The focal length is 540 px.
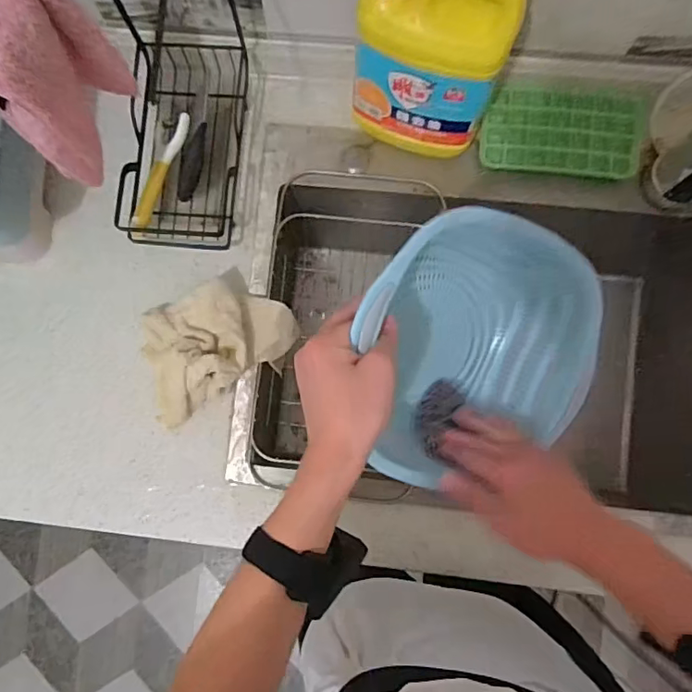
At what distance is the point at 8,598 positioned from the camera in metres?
1.309

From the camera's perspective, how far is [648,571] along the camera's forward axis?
1.317 feet

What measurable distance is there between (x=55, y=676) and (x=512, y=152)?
5.219 ft

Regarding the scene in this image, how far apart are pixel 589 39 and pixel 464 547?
582 millimetres

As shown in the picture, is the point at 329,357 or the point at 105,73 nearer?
the point at 329,357

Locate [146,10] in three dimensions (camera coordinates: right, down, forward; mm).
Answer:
(-227, -370, 640)

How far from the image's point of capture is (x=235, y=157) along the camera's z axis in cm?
66.4

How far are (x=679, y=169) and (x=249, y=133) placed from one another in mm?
492

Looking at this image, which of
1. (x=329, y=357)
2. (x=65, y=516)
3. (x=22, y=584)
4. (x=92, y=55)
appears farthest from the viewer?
(x=22, y=584)

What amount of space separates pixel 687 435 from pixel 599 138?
14.79 inches

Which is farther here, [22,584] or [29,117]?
[22,584]

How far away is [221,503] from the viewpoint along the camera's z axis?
613 mm

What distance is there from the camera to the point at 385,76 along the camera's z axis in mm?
591

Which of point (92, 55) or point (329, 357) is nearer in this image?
point (329, 357)

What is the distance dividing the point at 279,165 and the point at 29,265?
335 mm

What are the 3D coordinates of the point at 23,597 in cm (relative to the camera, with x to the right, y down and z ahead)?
(-86.7, 67.4, 131.4)

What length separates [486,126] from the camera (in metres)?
0.697

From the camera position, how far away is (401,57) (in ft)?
1.855

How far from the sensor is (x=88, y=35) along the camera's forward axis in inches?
19.05

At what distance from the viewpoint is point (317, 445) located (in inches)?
15.22

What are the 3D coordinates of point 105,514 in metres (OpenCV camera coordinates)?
(-0.296, 0.208, 0.620)

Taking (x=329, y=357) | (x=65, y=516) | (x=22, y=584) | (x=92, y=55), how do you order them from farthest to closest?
(x=22, y=584) > (x=65, y=516) > (x=92, y=55) > (x=329, y=357)

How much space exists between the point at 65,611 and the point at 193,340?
1.168 metres
